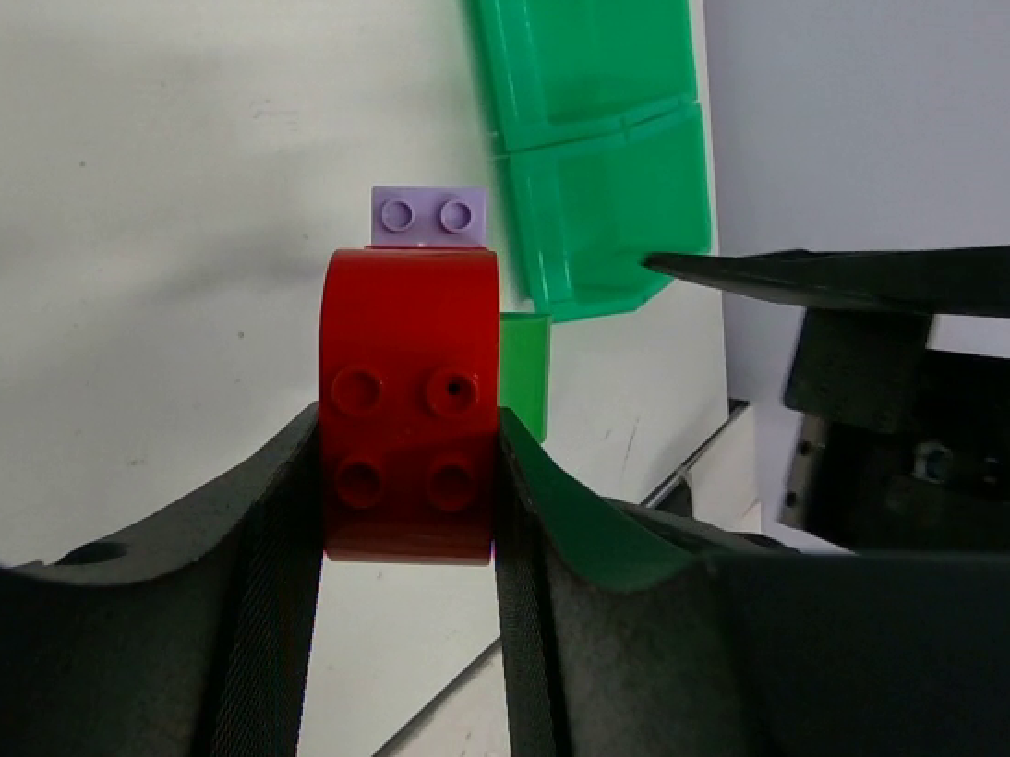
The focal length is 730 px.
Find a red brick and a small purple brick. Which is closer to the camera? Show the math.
Red brick: pixel (408, 438), depth ≈ 12.9 cm
Small purple brick: pixel (432, 215), depth ≈ 19.7 cm
Depths: 12.9 < 19.7
Closer: red brick
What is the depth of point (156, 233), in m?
0.33
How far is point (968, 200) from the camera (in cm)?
66.9
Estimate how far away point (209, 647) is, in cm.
7.0
